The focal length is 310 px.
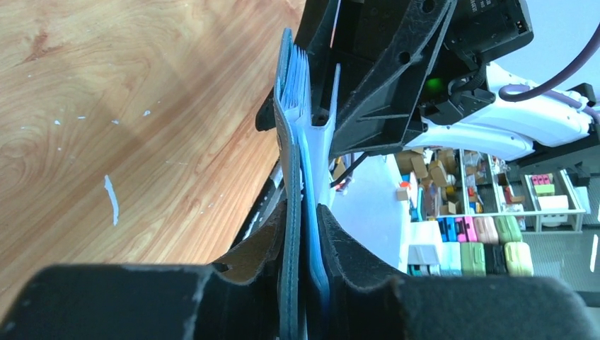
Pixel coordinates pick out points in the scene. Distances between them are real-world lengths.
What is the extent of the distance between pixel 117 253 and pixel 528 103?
0.44 meters

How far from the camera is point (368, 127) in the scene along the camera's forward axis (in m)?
0.21

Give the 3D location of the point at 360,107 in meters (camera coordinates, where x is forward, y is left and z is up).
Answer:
(0.182, -0.033, 0.039)

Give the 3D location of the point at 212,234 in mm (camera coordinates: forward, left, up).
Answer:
(276, 84, -56)

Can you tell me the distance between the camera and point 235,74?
33.3cm

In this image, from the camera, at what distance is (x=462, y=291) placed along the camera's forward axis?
0.108ft

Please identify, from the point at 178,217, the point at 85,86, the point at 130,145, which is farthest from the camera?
the point at 178,217

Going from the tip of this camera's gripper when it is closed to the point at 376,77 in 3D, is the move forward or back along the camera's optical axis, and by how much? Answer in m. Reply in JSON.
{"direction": "forward", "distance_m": 0.034}

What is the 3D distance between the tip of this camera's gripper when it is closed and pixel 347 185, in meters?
0.42

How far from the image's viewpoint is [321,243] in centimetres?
9.5

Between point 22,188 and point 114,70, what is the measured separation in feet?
0.32

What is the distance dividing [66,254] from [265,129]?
0.14 metres

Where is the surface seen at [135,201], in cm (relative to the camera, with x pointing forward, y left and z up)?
(21.8, 12.2, -2.0)

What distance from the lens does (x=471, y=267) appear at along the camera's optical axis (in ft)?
12.04

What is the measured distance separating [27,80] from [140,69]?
0.07 m

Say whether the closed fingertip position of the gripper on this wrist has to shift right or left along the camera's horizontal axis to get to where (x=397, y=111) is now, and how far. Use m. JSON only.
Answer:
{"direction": "right", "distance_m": 0.065}

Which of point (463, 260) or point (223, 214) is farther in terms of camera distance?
point (463, 260)

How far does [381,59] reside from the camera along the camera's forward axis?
7.26 inches

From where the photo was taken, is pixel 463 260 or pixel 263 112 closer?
pixel 263 112

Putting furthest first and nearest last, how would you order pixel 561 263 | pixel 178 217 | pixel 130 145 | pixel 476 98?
pixel 561 263
pixel 476 98
pixel 178 217
pixel 130 145

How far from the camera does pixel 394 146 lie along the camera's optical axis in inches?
9.00

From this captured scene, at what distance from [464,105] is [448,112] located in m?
0.02

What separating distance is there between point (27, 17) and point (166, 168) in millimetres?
121

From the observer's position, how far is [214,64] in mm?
306

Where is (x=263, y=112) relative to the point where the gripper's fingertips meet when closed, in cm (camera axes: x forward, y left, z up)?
(6.1, 2.7, 5.9)

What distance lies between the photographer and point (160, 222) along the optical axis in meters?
0.23

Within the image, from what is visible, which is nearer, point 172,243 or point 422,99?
point 172,243
